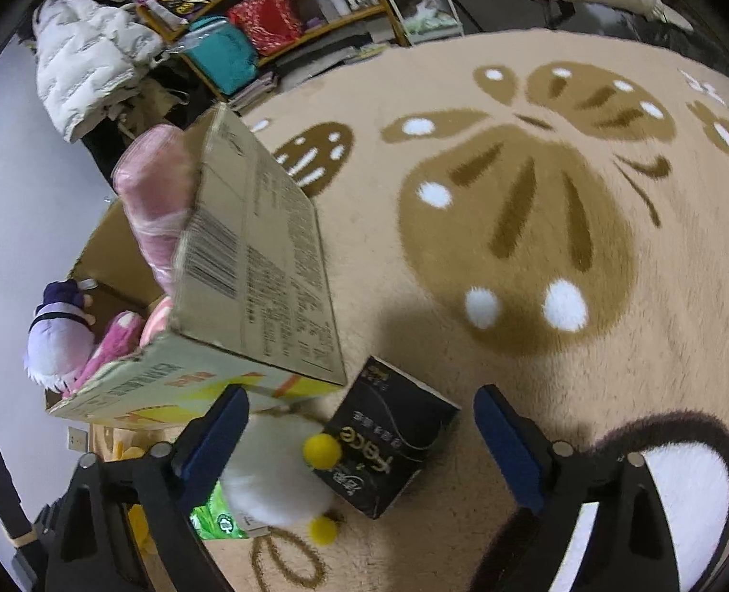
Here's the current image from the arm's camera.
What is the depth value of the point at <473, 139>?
18.6 centimeters
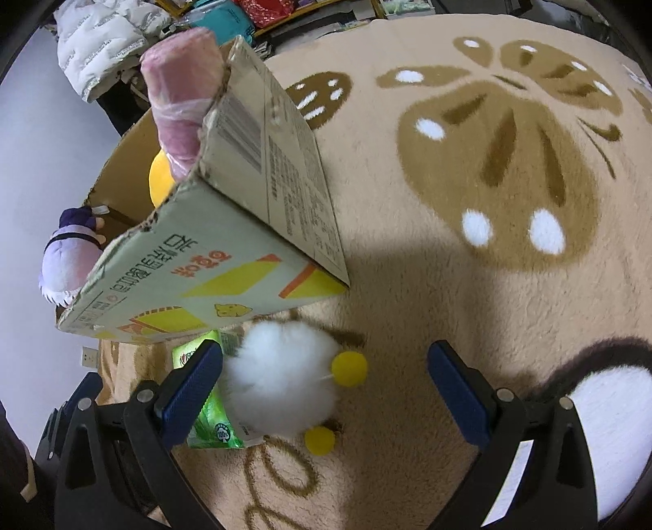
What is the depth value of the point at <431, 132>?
14.6 centimeters
